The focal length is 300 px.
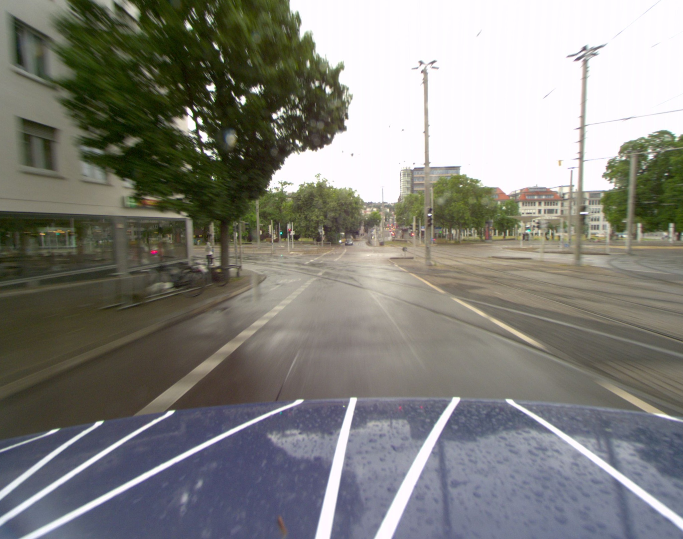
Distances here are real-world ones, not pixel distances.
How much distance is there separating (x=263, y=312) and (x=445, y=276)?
795cm

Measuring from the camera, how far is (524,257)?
74.6ft

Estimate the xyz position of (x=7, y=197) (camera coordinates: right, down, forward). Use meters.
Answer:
(-10.25, -2.26, 9.66)

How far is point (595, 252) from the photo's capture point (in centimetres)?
3049

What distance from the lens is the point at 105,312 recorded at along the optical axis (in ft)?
23.1

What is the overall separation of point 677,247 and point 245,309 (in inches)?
2395

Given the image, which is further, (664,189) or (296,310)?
(664,189)

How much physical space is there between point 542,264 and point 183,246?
21320mm

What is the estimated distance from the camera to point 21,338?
5631 mm

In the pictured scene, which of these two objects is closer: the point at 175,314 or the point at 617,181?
the point at 175,314

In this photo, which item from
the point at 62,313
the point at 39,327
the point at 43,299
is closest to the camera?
the point at 39,327

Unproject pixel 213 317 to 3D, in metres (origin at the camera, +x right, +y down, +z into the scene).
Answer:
(-3.01, 1.11, 7.45)

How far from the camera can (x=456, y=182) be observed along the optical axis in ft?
212

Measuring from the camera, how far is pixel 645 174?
59110mm

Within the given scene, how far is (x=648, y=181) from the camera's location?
57914mm

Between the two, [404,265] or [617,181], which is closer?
[404,265]

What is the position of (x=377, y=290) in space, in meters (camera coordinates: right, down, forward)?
(1.18, 0.65, 9.74)

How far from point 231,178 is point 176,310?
5.28 metres

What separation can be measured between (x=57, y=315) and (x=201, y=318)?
3092 millimetres

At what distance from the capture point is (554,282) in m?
10.5

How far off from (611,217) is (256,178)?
267 ft

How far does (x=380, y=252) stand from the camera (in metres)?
35.2

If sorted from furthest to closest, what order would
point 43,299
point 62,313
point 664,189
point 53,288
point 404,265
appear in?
1. point 664,189
2. point 404,265
3. point 53,288
4. point 43,299
5. point 62,313
